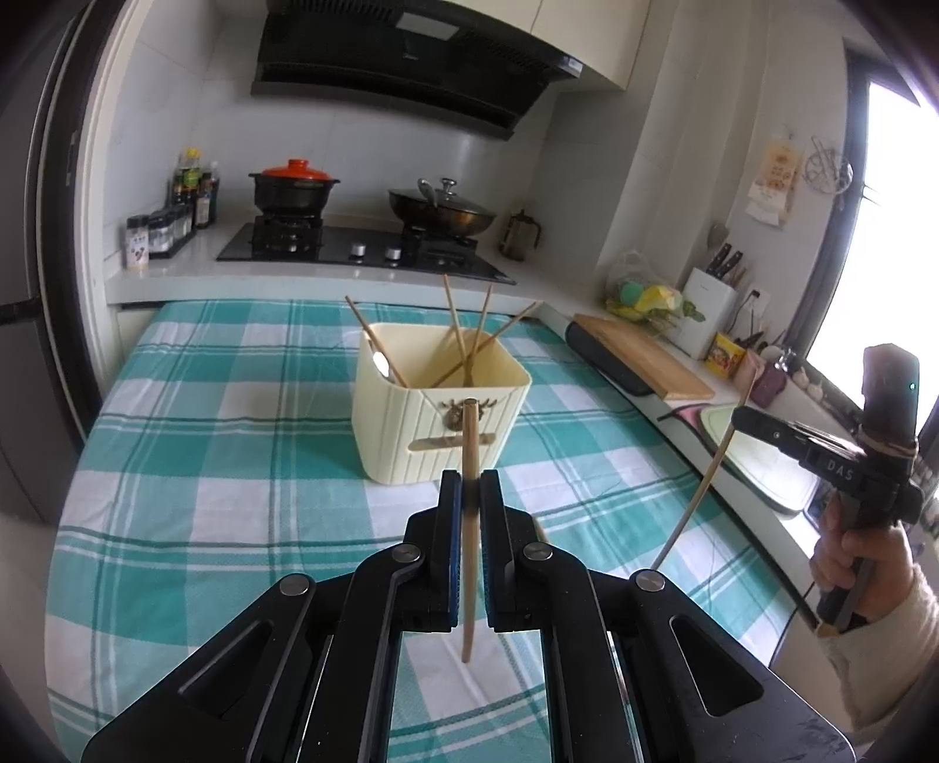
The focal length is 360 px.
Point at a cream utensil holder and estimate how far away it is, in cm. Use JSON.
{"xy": [409, 438], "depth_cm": 33.4}
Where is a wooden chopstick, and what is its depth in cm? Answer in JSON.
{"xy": [370, 332], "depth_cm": 36.9}
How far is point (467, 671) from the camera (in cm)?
22.1
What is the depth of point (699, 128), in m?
0.746
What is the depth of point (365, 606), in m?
0.053
